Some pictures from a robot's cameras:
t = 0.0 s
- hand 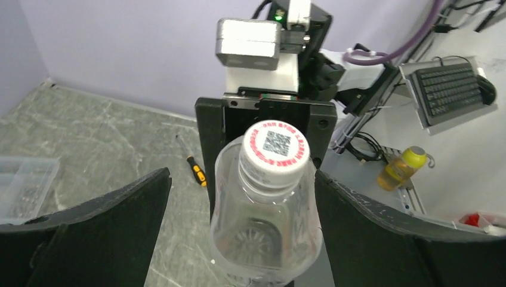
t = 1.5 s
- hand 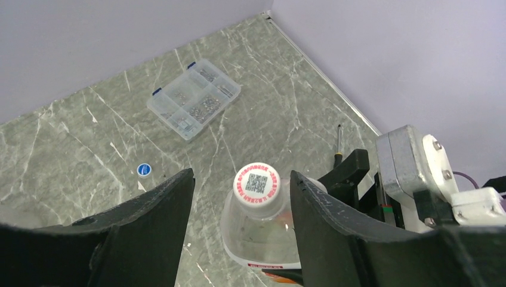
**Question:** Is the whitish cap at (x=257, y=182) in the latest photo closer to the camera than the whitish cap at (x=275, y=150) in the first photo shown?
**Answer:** no

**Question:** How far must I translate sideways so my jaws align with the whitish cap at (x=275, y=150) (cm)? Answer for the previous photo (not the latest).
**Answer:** right by 1.6cm

